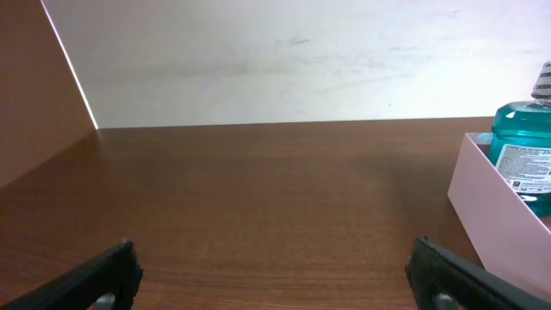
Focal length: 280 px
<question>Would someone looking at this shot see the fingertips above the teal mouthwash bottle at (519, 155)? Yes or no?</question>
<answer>no</answer>
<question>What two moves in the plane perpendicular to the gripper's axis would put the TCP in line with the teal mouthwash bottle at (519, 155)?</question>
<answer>right: 25.2 cm and down: 5.3 cm</answer>
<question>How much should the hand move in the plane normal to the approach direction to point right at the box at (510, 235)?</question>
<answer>right: 19.8 cm and down: 9.1 cm</answer>
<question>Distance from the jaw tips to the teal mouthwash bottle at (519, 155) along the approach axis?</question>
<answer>18.6 cm</answer>
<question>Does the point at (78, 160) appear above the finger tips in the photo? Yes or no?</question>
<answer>yes</answer>
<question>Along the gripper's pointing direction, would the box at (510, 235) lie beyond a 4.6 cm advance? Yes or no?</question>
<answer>yes</answer>
